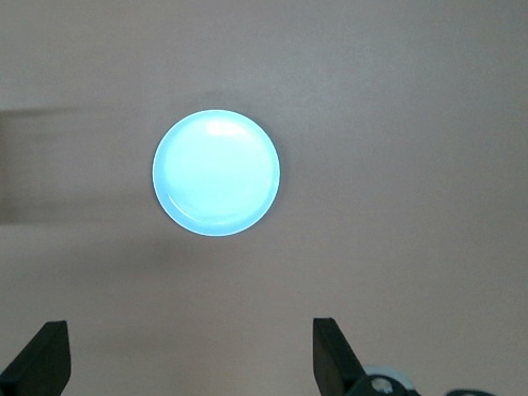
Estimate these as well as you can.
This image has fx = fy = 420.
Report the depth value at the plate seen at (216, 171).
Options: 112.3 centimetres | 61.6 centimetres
61.6 centimetres
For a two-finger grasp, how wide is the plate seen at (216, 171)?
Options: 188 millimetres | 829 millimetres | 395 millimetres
188 millimetres
